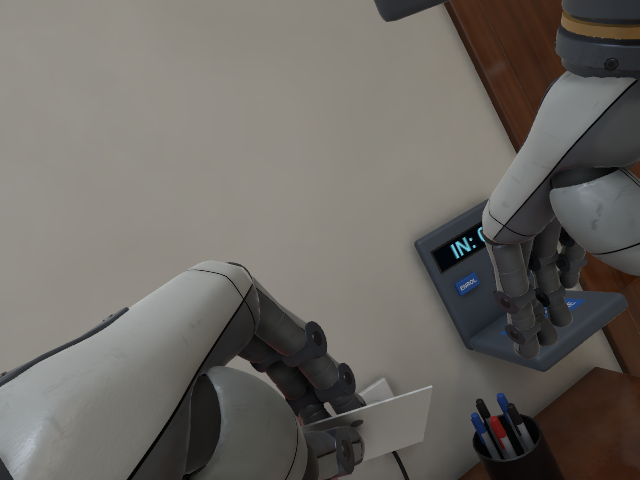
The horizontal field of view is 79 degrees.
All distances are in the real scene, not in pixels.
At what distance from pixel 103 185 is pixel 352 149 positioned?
359mm

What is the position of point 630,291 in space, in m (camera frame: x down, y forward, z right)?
(0.121, 0.903, 0.729)

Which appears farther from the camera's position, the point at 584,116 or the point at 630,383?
the point at 630,383

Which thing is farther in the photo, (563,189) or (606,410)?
(606,410)

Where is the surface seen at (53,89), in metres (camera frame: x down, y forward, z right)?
(-0.198, 0.505, -0.350)

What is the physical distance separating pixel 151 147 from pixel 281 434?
516 millimetres

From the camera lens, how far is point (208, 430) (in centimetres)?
8.7

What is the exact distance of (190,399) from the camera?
8.6 cm

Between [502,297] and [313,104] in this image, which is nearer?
[502,297]

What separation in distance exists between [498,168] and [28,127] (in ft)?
2.336

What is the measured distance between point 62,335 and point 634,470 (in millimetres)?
738

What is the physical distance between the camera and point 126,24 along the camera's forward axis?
0.536m

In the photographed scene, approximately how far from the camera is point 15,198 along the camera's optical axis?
48.4cm

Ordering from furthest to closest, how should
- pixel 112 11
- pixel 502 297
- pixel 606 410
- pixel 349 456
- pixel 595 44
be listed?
1. pixel 606 410
2. pixel 112 11
3. pixel 502 297
4. pixel 349 456
5. pixel 595 44

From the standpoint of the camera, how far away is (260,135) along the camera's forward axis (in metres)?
0.571

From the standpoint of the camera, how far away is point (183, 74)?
0.550 meters

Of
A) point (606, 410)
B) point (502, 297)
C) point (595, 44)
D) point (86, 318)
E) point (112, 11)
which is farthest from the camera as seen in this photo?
point (606, 410)

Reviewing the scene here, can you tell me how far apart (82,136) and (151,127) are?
3.41 inches

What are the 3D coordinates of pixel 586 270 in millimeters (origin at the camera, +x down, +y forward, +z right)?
(55, 688, 477)

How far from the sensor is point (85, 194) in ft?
1.656

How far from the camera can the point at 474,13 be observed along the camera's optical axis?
0.671m

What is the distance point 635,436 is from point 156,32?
2.848 feet

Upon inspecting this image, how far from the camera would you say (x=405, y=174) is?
62.8cm
